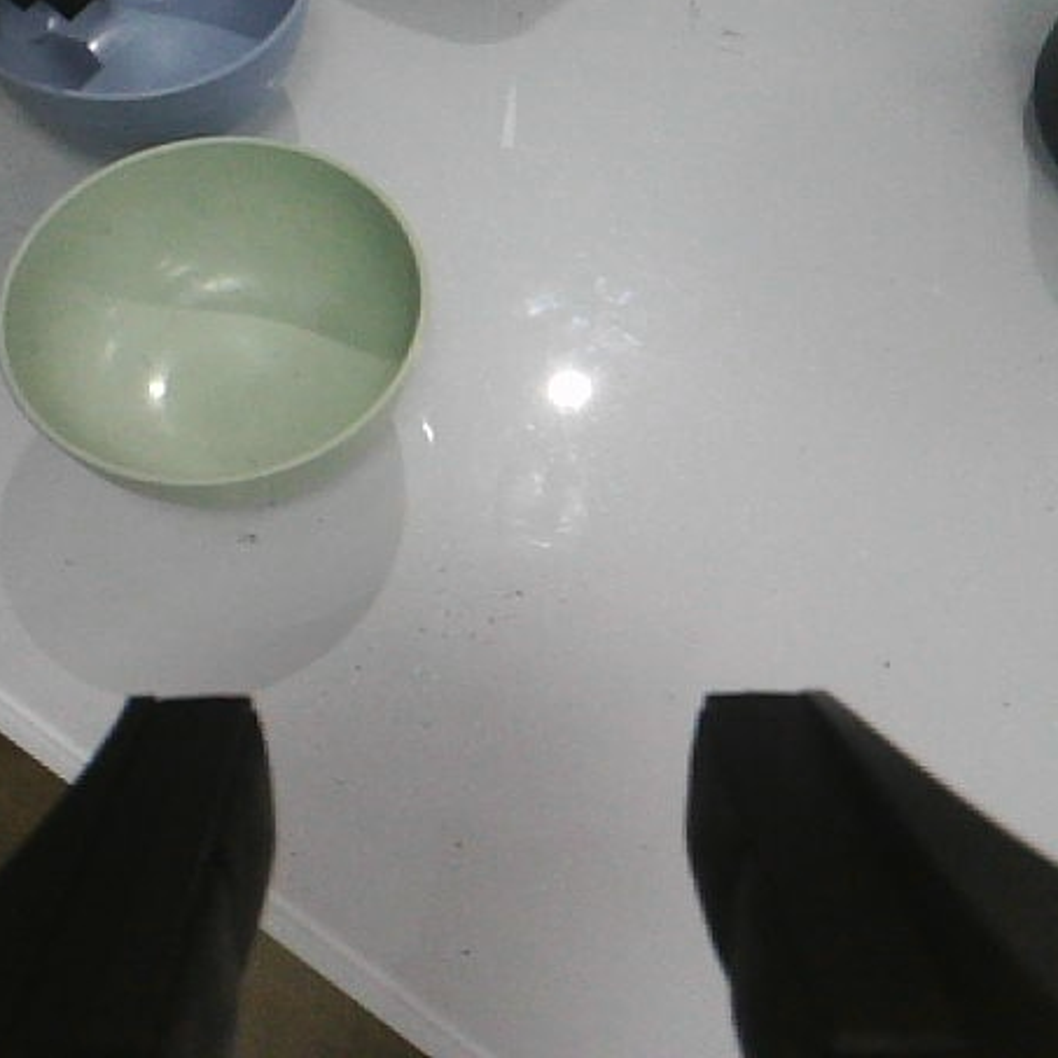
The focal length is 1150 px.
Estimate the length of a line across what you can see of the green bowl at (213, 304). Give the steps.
Real size ≈ 13.1 cm
Edge pixels: (1, 311), (421, 311)
Apparent size = 421 − 1 = 420 px
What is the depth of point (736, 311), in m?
0.436
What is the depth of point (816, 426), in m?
0.412
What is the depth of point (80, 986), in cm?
7.5
